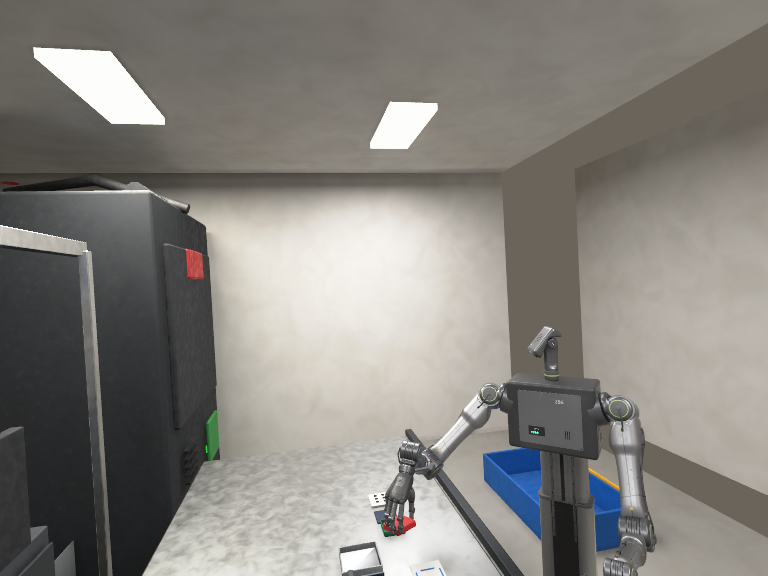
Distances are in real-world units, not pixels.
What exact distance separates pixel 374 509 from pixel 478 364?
3.41 metres

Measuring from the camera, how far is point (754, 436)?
3.62 m

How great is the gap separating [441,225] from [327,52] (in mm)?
3051

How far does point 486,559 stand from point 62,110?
3.73 m

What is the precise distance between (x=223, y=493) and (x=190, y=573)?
0.66 m

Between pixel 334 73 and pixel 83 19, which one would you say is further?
pixel 334 73

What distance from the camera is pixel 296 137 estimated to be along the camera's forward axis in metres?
3.67

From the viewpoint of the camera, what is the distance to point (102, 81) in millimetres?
2434

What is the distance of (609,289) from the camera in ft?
17.14

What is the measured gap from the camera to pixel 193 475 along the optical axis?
10.580 feet

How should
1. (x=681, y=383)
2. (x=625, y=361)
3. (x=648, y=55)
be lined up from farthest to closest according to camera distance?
(x=625, y=361) > (x=681, y=383) > (x=648, y=55)

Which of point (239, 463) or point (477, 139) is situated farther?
point (477, 139)

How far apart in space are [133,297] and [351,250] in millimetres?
2559

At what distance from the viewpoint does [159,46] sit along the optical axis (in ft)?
7.23

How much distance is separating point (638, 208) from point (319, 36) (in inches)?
161.88

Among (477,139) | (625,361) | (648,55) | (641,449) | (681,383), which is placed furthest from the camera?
(625,361)

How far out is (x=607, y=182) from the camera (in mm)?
5155

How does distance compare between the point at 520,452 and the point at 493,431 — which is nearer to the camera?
the point at 520,452

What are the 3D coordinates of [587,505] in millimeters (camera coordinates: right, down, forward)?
(917, 980, 1875)

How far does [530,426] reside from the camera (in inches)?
70.97

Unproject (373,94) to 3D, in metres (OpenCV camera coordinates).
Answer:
(-0.073, -1.350, 2.903)

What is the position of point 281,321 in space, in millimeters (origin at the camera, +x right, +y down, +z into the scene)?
(-1180, 386, 4790)

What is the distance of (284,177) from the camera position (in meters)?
4.79
